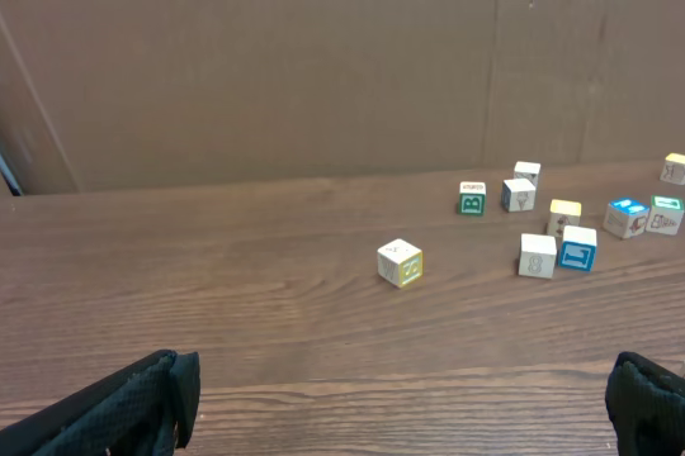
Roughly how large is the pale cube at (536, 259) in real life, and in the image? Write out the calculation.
Real size ≈ 3.9 cm
Edges: (535, 277), (539, 235)
Size in pixels = √((539 - 535)² + (277 - 235)²) = 42 px
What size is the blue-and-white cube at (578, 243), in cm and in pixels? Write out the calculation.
Real size ≈ 4.0 cm
Edges: (574, 268), (582, 227)
Size in pixels = √((582 - 574)² + (268 - 227)²) = 42 px
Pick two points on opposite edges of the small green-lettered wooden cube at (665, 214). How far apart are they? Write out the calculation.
Real size ≈ 3.8 cm
Edges: (662, 233), (669, 198)
Size in pixels = √((669 - 662)² + (233 - 198)²) = 36 px
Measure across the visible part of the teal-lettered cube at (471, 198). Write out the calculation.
Real size ≈ 3.8 cm
Edges: (471, 183), (471, 214)
Size in pixels = 214 - 183 = 31 px
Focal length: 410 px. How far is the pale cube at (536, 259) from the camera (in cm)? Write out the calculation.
Depth = focal length × real size / size in pixels = 410 × 3.9 / 42 = 38.1 cm
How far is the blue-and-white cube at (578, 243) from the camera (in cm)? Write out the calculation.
Depth = focal length × real size / size in pixels = 410 × 4.0 / 42 = 39.0 cm
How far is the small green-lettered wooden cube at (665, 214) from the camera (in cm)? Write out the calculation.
Depth = focal length × real size / size in pixels = 410 × 3.8 / 36 = 43.3 cm
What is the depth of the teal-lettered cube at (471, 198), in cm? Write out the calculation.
Depth = focal length × real size / size in pixels = 410 × 3.8 / 31 = 50.3 cm
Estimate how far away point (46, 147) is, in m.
0.606
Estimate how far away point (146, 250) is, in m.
0.463
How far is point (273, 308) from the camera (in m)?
0.365
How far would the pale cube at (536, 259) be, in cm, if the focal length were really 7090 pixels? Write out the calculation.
Depth = focal length × real size / size in pixels = 7090 × 3.9 / 42 = 658.4 cm
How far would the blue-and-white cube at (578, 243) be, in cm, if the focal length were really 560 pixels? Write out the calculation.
Depth = focal length × real size / size in pixels = 560 × 4.0 / 42 = 53.3 cm
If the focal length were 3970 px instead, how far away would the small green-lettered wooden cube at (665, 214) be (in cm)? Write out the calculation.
Depth = focal length × real size / size in pixels = 3970 × 3.8 / 36 = 419.1 cm
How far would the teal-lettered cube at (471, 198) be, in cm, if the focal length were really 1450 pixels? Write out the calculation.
Depth = focal length × real size / size in pixels = 1450 × 3.8 / 31 = 177.7 cm
